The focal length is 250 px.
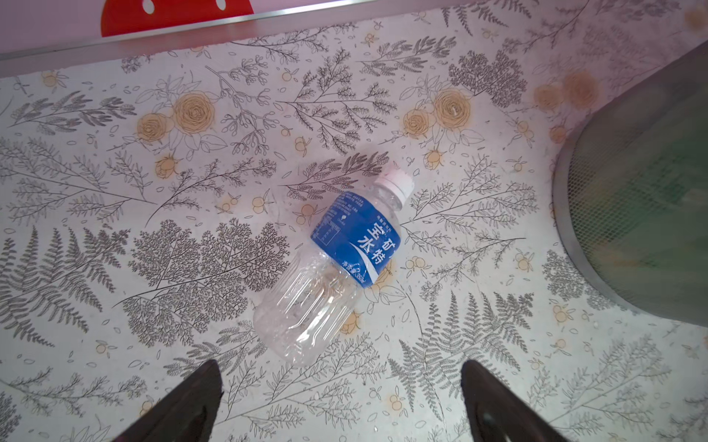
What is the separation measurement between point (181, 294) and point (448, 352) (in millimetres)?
254

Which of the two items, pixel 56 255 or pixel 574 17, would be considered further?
pixel 574 17

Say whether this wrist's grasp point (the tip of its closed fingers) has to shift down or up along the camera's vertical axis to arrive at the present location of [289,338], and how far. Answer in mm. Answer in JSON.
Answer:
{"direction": "down", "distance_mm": 40}

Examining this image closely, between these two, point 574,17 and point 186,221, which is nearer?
point 186,221

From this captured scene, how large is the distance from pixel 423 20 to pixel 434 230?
0.695 feet

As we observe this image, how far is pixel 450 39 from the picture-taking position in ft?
0.871

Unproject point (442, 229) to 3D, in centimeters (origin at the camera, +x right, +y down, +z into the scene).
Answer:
(9.8, -0.2, 24.7)

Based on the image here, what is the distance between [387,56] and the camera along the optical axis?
26.0 centimetres

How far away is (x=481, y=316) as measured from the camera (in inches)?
9.50

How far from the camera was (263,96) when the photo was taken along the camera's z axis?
24.8cm

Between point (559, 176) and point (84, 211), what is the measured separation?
46.0cm

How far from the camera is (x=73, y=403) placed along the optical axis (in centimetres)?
21.5

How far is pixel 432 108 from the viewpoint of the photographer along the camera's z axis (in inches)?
10.14

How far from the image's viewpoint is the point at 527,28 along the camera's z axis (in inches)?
10.72

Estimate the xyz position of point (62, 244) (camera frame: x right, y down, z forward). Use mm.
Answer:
(-256, 10, 226)

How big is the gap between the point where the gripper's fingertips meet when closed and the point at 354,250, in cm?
9.2

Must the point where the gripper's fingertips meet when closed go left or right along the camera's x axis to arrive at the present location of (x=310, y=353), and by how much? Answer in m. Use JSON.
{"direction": "left", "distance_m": 0.030}

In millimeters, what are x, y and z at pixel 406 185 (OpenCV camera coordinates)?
(51, -36, 203)

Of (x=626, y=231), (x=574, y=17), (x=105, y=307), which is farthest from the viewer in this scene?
(x=574, y=17)

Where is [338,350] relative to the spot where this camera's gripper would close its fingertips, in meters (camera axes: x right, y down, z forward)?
(-0.004, 0.052, 0.137)

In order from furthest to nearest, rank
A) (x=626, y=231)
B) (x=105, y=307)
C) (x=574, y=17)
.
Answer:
1. (x=574, y=17)
2. (x=105, y=307)
3. (x=626, y=231)

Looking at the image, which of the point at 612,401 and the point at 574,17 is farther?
the point at 574,17

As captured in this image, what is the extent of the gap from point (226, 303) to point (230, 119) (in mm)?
166

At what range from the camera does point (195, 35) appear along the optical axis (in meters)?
0.256

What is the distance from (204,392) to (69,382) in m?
0.248

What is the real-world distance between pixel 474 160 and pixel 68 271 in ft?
1.307

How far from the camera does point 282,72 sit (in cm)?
25.2
